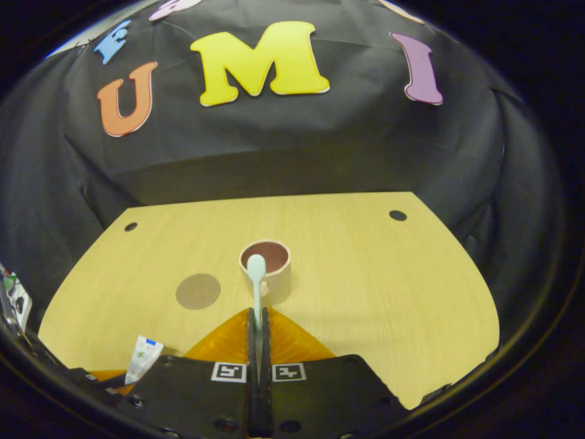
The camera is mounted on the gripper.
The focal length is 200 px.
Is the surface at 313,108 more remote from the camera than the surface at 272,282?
yes
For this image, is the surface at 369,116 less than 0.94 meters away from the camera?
yes
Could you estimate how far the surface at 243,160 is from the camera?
I'd estimate 0.55 meters.
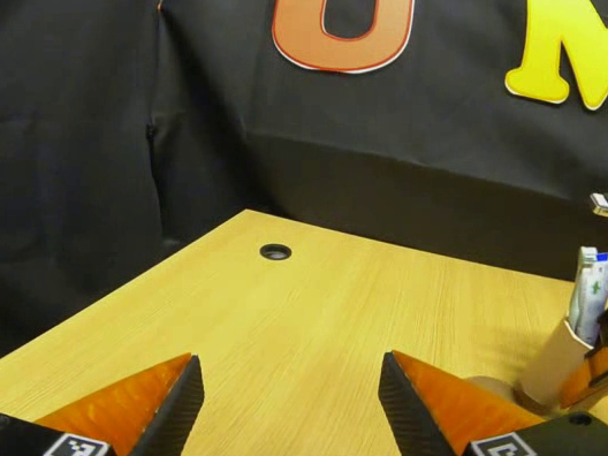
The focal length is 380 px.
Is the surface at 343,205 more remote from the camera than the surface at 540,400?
yes
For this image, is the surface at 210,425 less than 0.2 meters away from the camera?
no
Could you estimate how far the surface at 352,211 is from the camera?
I'd estimate 0.67 meters.
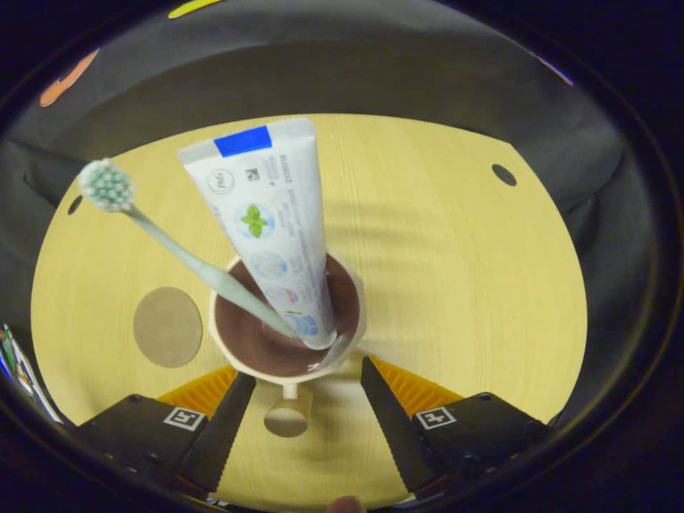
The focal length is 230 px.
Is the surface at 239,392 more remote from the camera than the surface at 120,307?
no
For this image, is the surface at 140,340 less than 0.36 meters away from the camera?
yes
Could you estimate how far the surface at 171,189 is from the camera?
I'd estimate 0.23 meters.
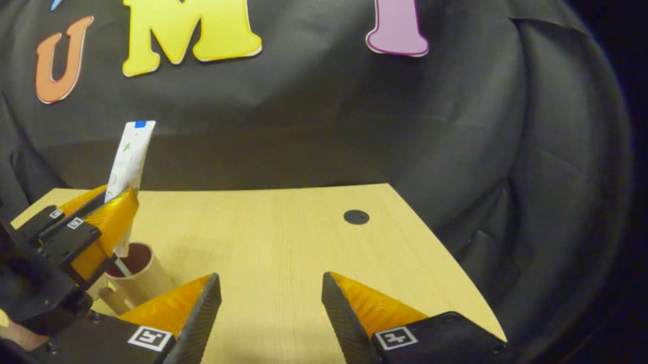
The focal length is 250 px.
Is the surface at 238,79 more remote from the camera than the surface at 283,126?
no
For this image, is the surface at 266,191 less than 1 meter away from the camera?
yes
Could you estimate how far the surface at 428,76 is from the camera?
I'd estimate 0.47 meters.
